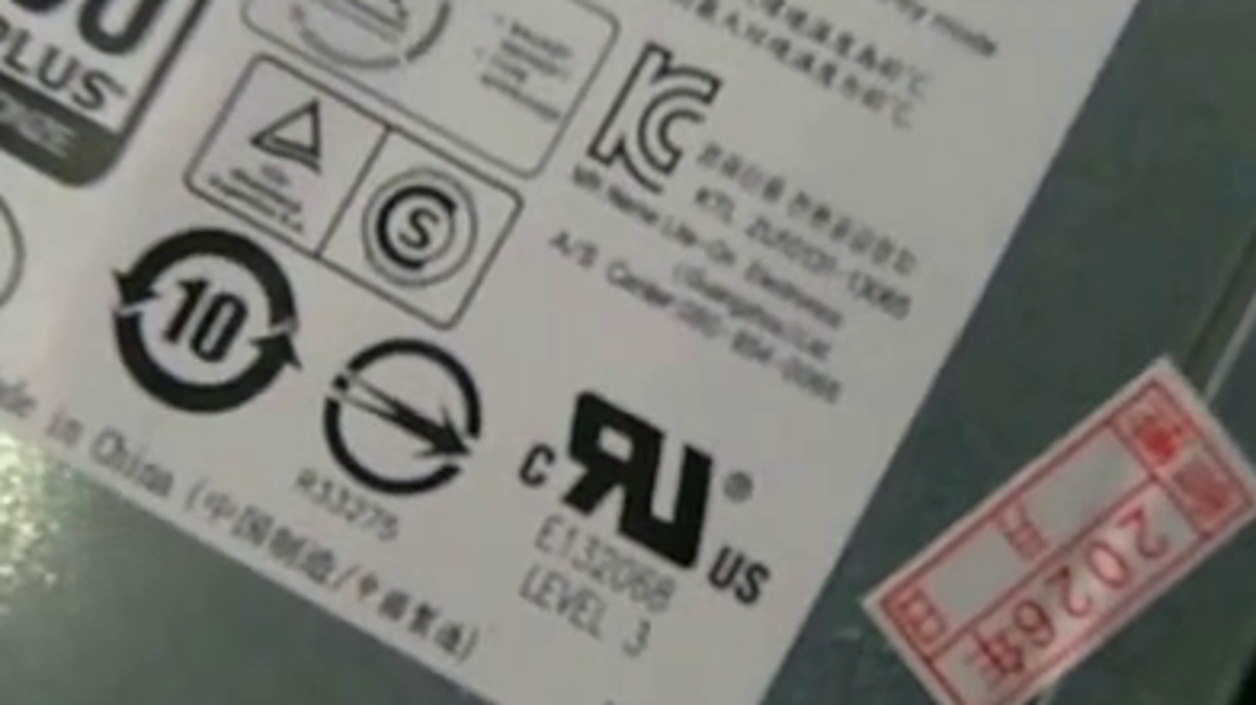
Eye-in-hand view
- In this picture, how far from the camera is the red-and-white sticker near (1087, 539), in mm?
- 48 mm.
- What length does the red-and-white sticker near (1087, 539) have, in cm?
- 1.5 cm.
